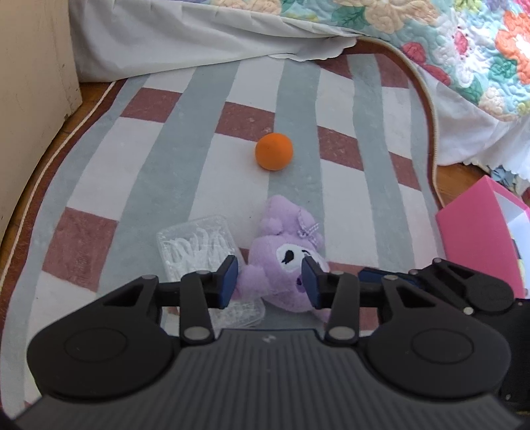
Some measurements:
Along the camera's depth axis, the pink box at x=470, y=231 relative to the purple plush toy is farther.
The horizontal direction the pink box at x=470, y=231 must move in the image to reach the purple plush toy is left.
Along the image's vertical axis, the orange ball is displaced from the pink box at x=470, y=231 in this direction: up.
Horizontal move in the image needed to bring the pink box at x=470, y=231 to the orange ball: left.
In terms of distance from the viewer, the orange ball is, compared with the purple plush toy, farther.
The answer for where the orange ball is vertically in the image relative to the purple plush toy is up.
